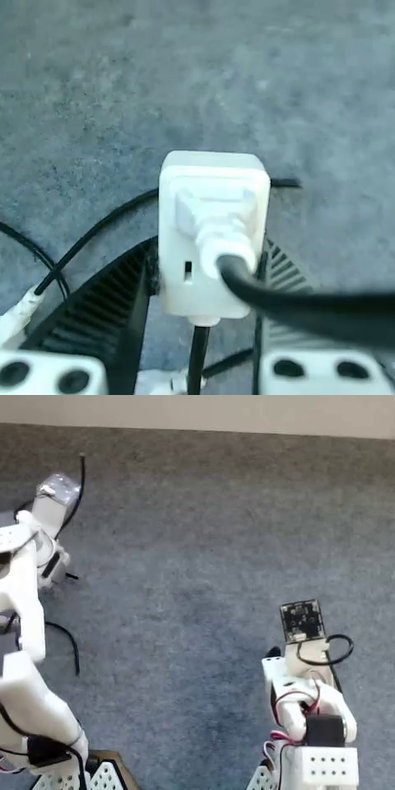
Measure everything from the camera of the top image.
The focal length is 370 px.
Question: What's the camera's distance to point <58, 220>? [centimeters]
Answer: I'd estimate 16.7 centimeters.

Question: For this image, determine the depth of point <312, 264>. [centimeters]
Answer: Close to 15.4 centimeters.

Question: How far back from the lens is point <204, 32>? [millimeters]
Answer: 140 millimeters from the camera.

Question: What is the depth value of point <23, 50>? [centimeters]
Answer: It's 15.3 centimeters away.

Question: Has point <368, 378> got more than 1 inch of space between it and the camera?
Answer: Yep.

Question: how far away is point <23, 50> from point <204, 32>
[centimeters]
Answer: It comes to 7.5 centimeters.

